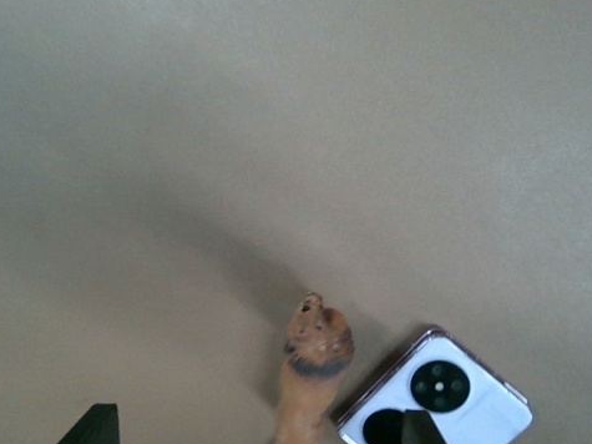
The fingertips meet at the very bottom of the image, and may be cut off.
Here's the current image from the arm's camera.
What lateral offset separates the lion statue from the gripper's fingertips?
right 0.8 inches
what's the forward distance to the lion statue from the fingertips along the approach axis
around 2.3 inches
